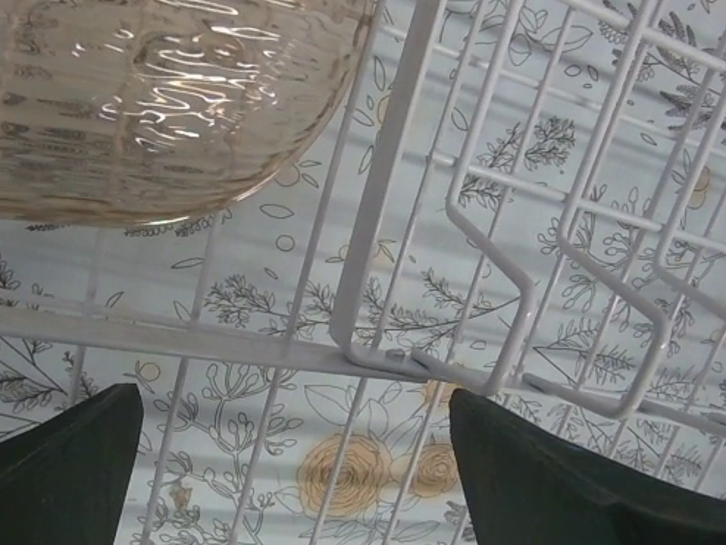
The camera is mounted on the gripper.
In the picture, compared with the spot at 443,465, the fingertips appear higher.
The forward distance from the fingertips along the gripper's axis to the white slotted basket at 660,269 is 3.1 inches.
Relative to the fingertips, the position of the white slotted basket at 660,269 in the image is higher.
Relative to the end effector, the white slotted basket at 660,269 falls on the right.
